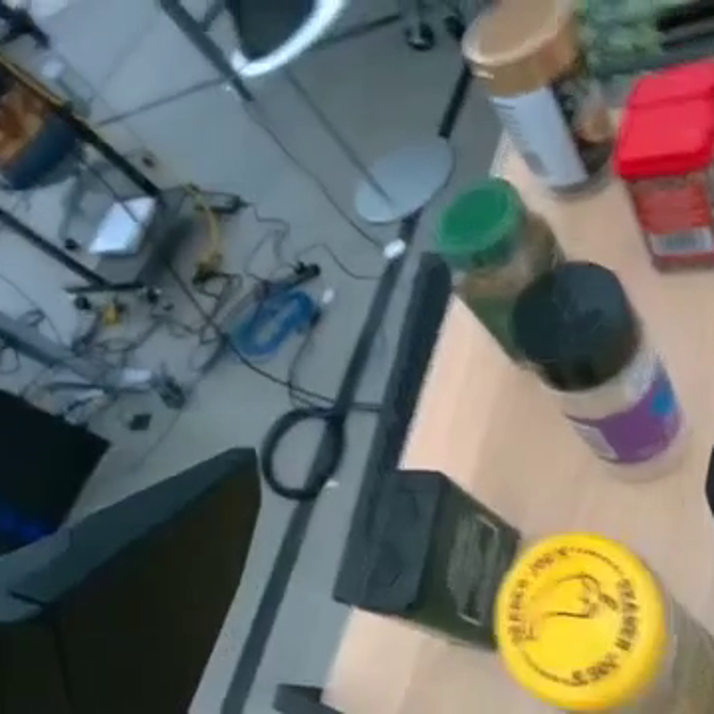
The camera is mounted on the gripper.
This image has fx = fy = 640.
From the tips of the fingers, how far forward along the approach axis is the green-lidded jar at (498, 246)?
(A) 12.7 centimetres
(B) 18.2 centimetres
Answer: (B)
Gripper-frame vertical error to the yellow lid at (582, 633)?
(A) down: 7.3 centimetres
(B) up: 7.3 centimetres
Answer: (A)
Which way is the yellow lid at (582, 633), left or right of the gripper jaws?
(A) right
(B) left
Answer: (A)
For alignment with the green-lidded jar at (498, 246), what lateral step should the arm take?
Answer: right: 1.6 centimetres
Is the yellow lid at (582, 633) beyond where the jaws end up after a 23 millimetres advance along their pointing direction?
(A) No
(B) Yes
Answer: (B)
